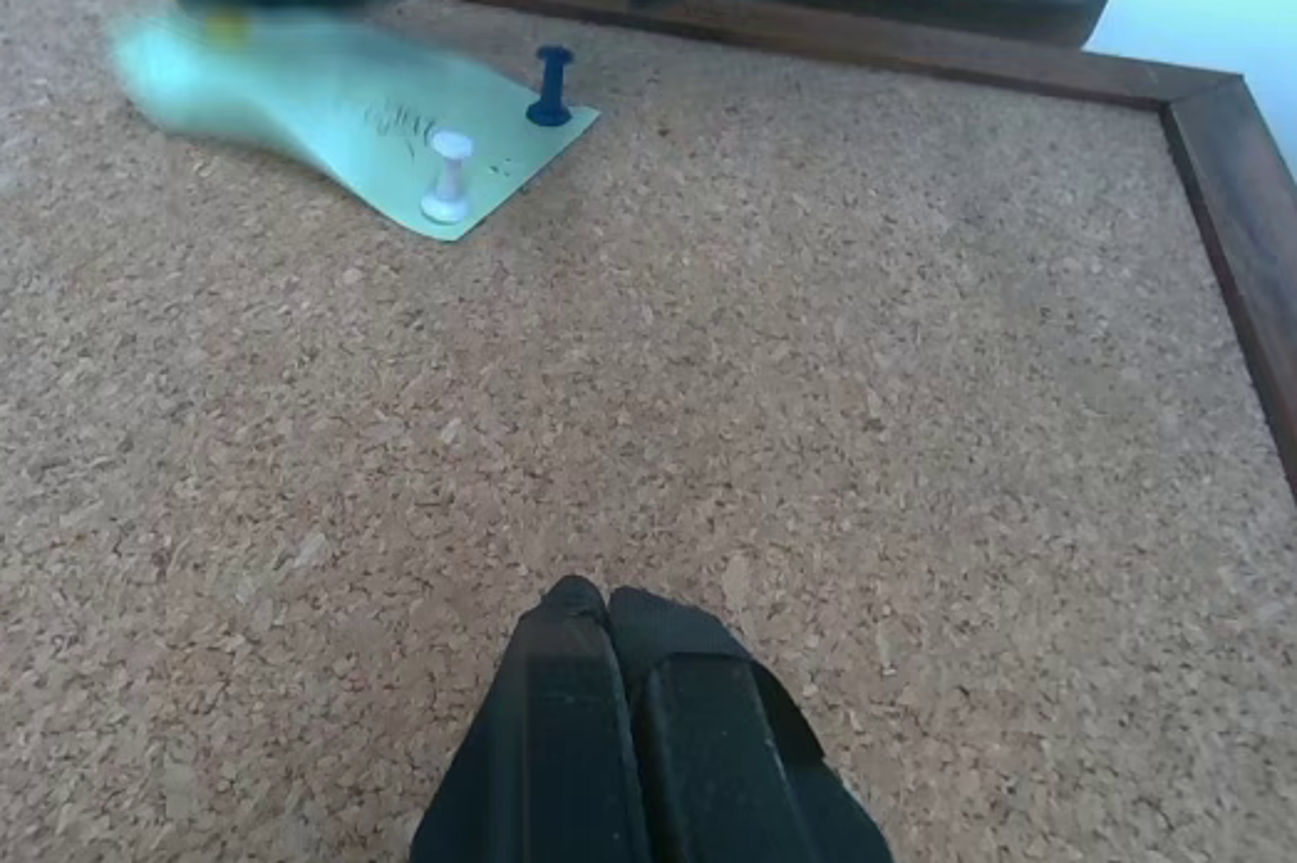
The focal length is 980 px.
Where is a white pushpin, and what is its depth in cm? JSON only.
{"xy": [442, 204], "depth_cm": 15.6}
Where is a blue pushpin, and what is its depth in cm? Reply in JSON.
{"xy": [549, 110], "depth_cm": 17.6}
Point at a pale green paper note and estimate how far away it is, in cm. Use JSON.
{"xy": [333, 92], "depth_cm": 17.5}
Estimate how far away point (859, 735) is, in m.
0.10
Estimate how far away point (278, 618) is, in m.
0.11
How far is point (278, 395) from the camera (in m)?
0.13
